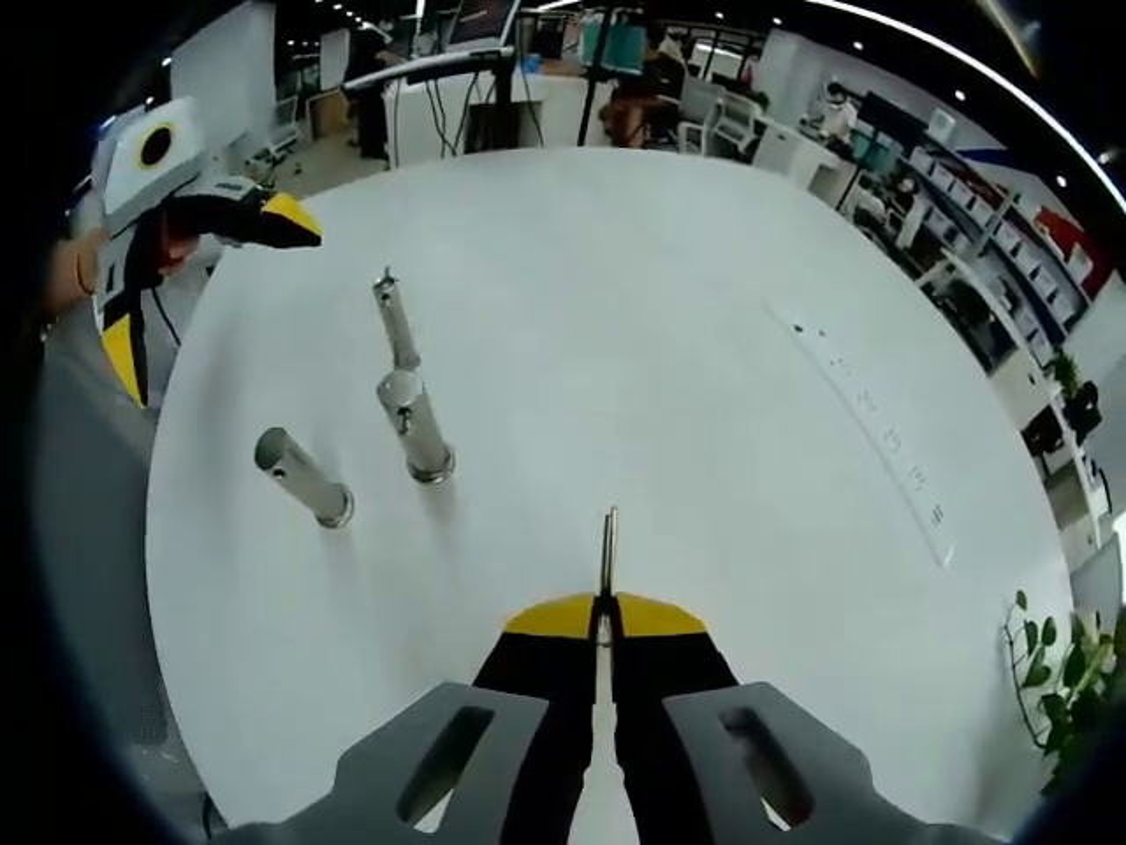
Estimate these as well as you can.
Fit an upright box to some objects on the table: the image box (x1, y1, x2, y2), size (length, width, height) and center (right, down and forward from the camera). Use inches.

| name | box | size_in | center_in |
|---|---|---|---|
| silver metal cylinder | [255, 428, 354, 528] | [0.8, 0.7, 2.6] | [-4.7, 1.1, 5.6] |
| silver metal cylinder | [377, 370, 456, 484] | [0.9, 0.8, 2.6] | [-2.6, 0.2, 6.4] |

